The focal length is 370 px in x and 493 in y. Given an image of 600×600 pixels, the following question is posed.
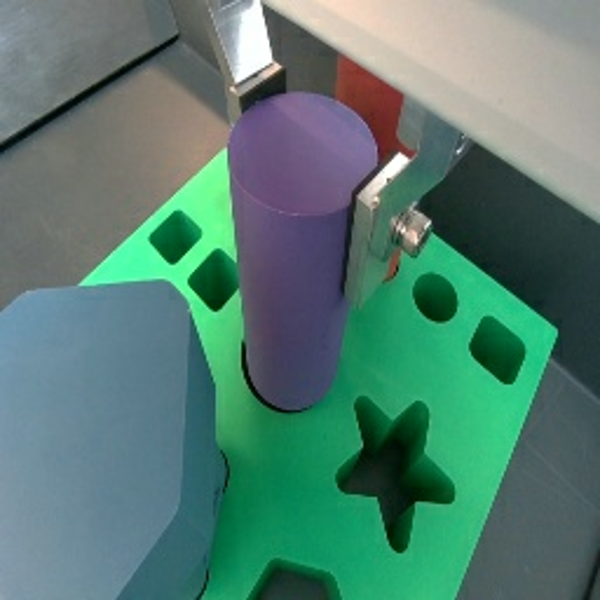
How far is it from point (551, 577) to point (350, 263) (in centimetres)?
19.1

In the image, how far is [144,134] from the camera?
35.0 cm

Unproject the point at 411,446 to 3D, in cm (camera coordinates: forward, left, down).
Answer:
(21.2, -6.9, 6.4)

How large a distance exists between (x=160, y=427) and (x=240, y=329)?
12.6cm

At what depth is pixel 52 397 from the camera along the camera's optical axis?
85 millimetres

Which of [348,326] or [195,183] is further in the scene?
[195,183]

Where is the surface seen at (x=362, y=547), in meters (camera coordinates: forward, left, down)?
(0.163, -0.031, 0.083)

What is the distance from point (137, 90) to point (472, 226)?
33.8cm

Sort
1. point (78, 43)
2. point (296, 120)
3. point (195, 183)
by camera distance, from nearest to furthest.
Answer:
point (296, 120) < point (195, 183) < point (78, 43)

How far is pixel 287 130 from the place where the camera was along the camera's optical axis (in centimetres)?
13.2

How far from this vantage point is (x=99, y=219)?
1.003 ft

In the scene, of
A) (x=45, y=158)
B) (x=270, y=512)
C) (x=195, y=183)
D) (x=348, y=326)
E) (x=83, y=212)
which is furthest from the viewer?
(x=45, y=158)

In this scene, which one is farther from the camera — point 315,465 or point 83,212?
point 83,212

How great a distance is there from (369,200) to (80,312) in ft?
0.271

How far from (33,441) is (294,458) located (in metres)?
0.120

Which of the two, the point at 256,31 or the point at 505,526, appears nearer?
the point at 256,31

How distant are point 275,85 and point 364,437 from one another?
153 millimetres

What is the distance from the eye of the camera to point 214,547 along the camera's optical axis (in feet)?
0.534

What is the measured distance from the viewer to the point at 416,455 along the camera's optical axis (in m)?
0.196

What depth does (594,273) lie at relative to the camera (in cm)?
22.1

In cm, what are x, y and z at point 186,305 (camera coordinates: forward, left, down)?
(9.5, 2.8, 0.1)

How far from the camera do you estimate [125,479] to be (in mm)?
78

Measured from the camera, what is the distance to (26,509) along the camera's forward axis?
0.245 feet
